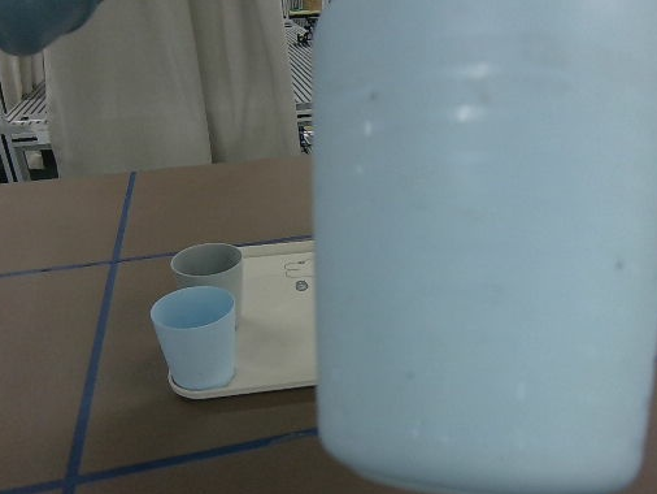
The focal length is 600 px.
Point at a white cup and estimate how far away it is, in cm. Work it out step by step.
Pixel: (198, 371)
Opposite edges: (192, 288), (195, 389)
Span in the image = √((195 - 192)² + (389 - 288)²) = 101 px
Actual span ≈ 9.8 cm
Depth = focal length × actual span / span in the image = 600 × 9.8 / 101 = 58.2 cm
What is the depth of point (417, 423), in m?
0.106
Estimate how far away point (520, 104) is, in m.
0.103
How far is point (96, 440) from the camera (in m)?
0.530
